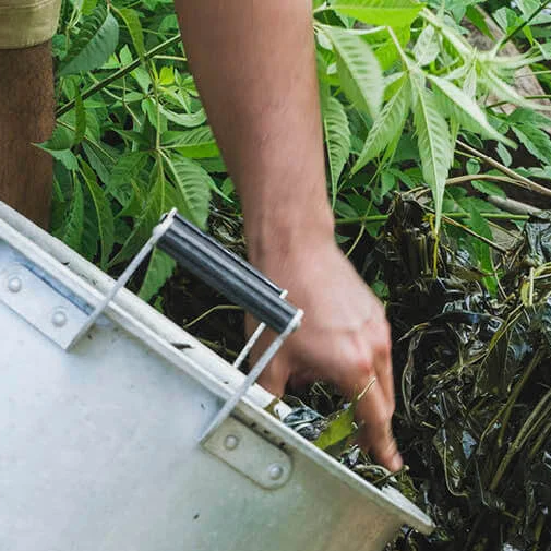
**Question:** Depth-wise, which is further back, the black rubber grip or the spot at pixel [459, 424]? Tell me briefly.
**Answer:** the spot at pixel [459, 424]

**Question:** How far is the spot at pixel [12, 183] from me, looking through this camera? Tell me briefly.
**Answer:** Roughly 1.68m from the viewpoint.

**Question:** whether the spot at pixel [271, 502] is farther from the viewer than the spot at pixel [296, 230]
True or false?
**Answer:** false

